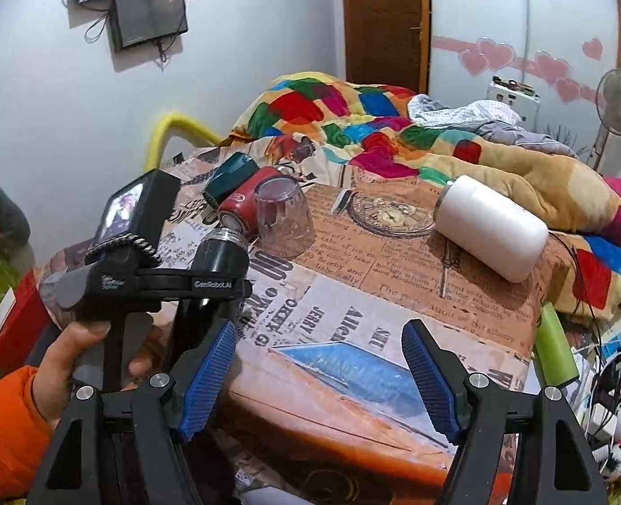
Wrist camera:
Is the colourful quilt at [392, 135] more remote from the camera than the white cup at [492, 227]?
Yes.
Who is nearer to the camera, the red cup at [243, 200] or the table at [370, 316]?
The table.
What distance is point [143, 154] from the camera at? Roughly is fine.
119 centimeters.
